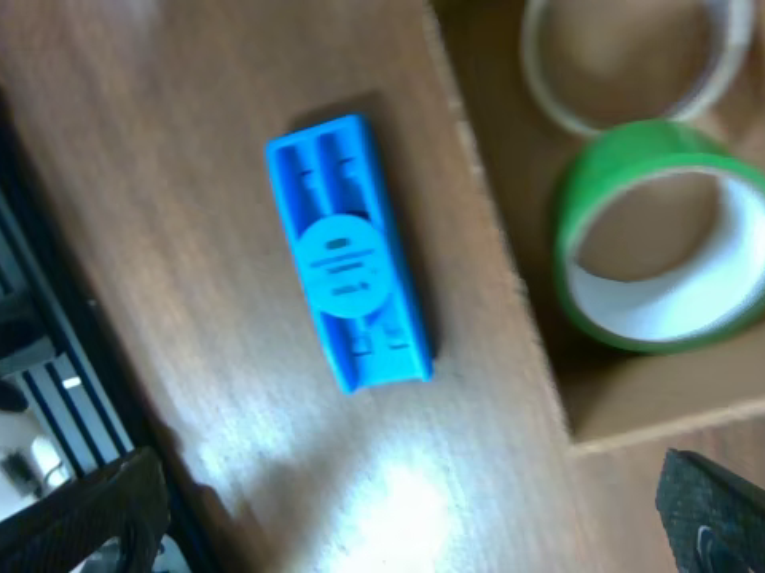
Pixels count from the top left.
Where should a robot be, right or left of the green tape roll @ (682,309), to pull it away from the side edge of the picture it's nearest? -> left
Someone who gets it right says the white tape roll @ (732,37) is on which side of the gripper in the camera view, right or left? -> right
Splitting the photo down the middle, which half would be wrong to throw away if the white tape roll @ (732,37) is needed, right or left? -> right
Turn the image upside down: which of the green tape roll @ (682,309) or the white tape roll @ (732,37) would now appear lower? -> the white tape roll
Which half, bottom or top, does the green tape roll @ (682,309) occupy after the frame is given a three-quarter turn clockwise? -> top
